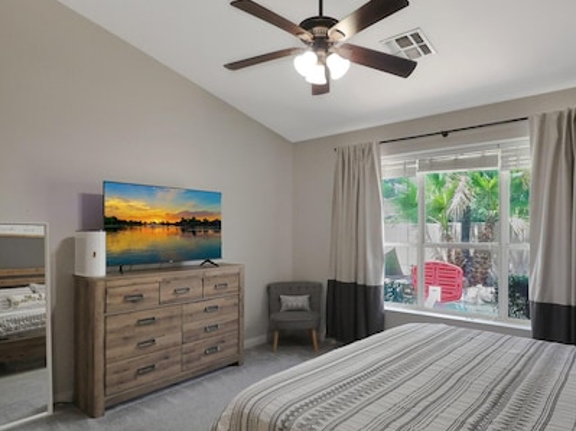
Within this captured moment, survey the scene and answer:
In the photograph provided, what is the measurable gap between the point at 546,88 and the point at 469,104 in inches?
23.6

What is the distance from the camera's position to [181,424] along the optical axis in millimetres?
2599

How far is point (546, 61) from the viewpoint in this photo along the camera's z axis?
266cm

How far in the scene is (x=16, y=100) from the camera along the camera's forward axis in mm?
2852

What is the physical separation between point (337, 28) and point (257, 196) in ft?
9.12

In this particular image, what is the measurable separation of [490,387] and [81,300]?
2732mm

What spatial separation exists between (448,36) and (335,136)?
1929 millimetres

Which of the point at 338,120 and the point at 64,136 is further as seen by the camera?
the point at 338,120

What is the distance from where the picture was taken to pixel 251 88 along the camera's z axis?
3.77m

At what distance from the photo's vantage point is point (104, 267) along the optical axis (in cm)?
294

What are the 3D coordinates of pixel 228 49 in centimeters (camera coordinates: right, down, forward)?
(-47, -135, 321)

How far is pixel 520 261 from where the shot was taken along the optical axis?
3.25 metres

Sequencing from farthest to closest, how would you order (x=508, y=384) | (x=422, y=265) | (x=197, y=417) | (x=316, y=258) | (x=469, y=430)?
1. (x=316, y=258)
2. (x=422, y=265)
3. (x=197, y=417)
4. (x=508, y=384)
5. (x=469, y=430)

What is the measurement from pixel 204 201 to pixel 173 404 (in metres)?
1.77

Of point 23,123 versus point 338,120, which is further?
point 338,120

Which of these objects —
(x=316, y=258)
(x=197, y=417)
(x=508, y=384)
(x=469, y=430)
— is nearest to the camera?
(x=469, y=430)

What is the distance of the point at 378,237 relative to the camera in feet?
13.0

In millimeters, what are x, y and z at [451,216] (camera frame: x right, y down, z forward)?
(1643, 19, 3699)

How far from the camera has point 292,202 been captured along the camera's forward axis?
486cm

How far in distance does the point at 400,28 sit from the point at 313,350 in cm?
314

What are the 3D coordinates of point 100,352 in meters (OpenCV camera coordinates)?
(-1.30, 0.97, 2.75)

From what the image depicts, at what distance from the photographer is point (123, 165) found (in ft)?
11.1

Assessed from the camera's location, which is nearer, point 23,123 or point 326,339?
point 23,123
